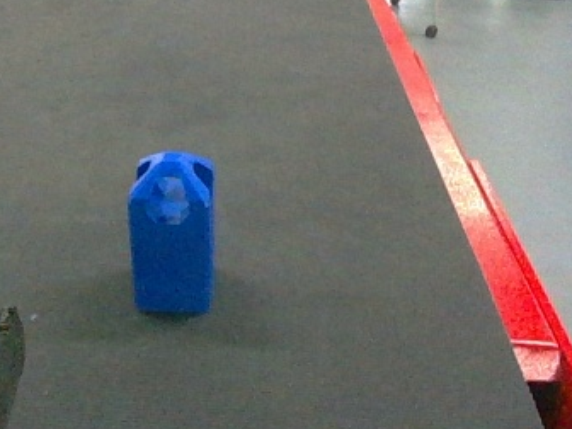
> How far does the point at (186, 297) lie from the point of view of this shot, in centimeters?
40.7 cm.
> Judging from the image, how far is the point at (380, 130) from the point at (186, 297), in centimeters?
31.5 cm.
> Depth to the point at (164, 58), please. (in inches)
30.6 in.
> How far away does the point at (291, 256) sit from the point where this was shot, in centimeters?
47.1 cm.
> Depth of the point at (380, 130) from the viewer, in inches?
25.7 in.
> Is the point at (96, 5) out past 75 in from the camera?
Nope.
